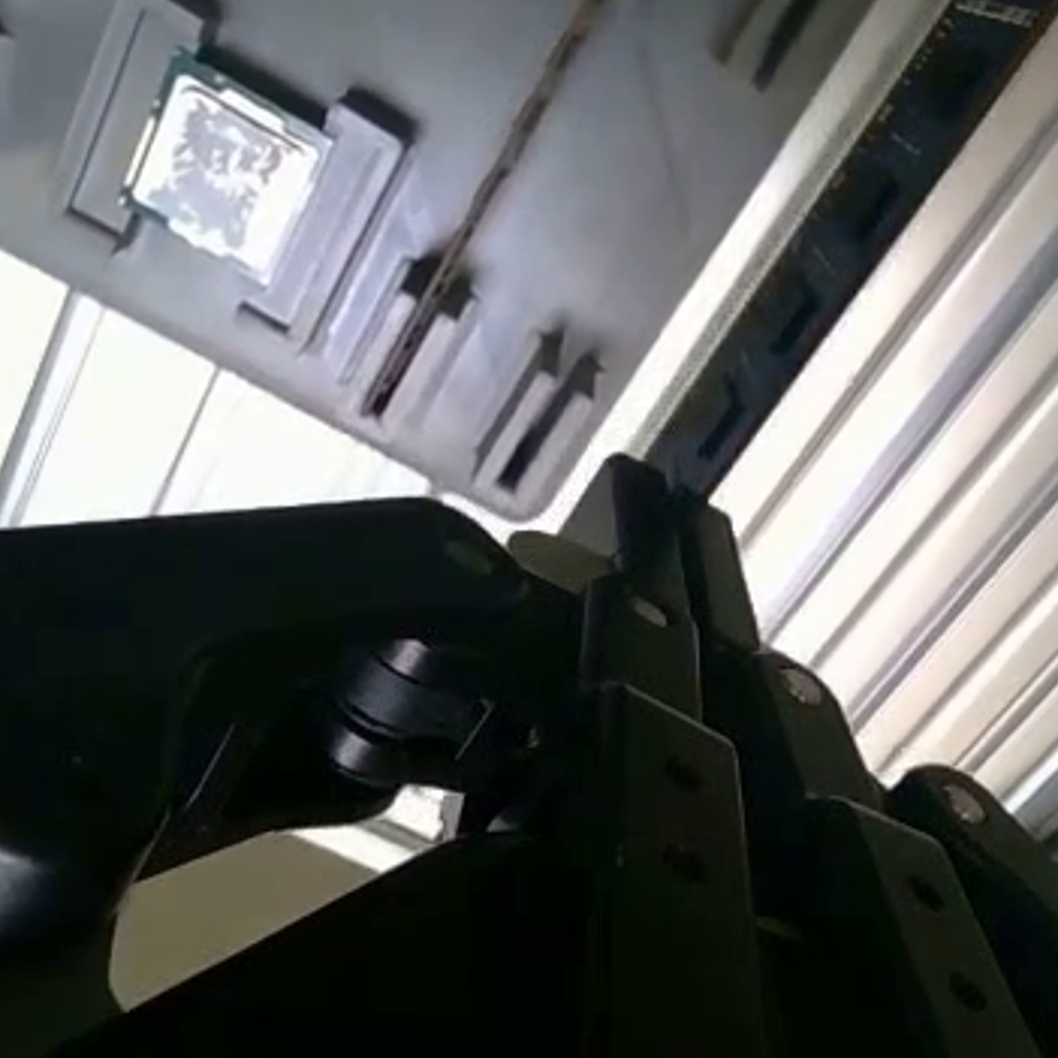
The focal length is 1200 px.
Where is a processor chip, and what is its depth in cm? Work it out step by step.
Position in the image: (227, 164)
Endpoints: (149, 130), (300, 212)
Size in the image = √((300 - 149)² + (212 - 130)²) = 172 px
True size ≈ 3.6 cm
Distance = focal length · true size / size in the image = 1200 · 3.6 / 172 = 25.1 cm
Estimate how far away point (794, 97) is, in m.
0.265
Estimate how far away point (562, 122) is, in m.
0.266
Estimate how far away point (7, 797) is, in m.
0.068
